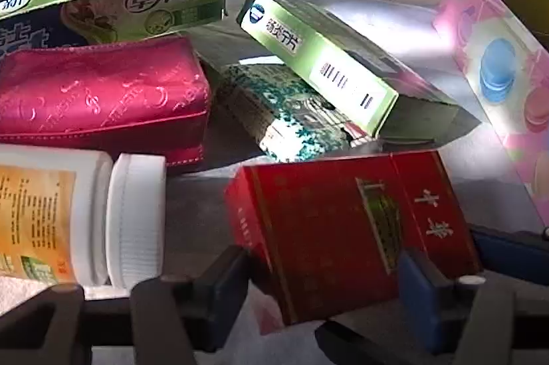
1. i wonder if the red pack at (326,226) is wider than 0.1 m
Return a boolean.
false
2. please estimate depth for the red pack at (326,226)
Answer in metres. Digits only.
0.153
